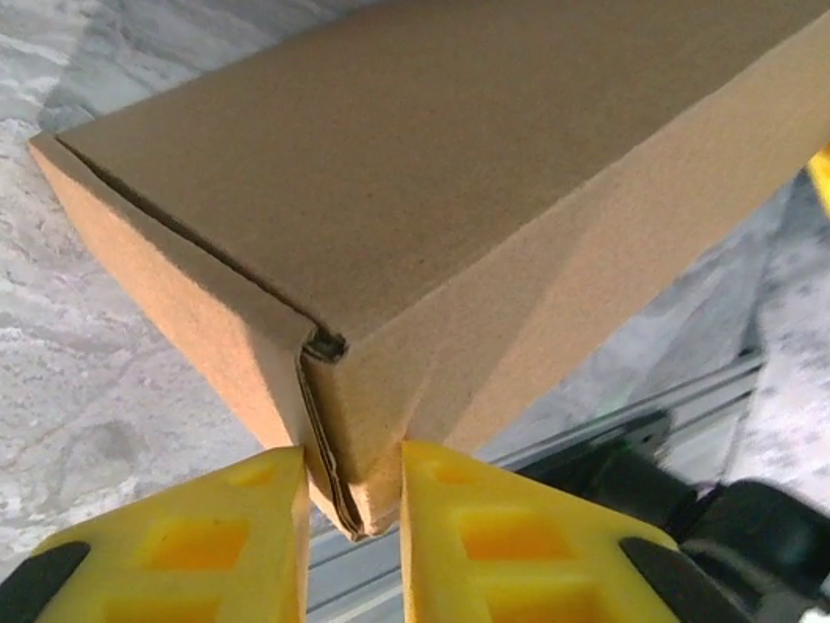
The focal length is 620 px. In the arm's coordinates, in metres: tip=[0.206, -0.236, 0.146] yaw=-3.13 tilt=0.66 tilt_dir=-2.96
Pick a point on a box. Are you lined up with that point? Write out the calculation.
Box: pixel (386, 222)
Spot straight below the gripper: (349, 479)
Error right in the picture ≈ 0.014 m
Error up in the picture ≈ 0.035 m
Picture right, in the arm's axes = (cos(yaw), sin(yaw)) = (cos(-3.13), sin(-3.13)) = (-1.000, -0.012)
Picture up, in the arm's axes = (-sin(yaw), cos(yaw)) = (0.012, -1.000)
Move = error right × picture right + error up × picture up = 0.014 × (-1.000, -0.012) + 0.035 × (0.012, -1.000) = (-0.014, -0.035) m
New position = tip + move = (0.206, -0.236) + (-0.014, -0.035) = (0.192, -0.271) m
Distance to move = √((-0.014)² + (-0.035)²) = 0.038 m
Lined up (within 0.02 m)? 0.038 ≥ 0.02, so no
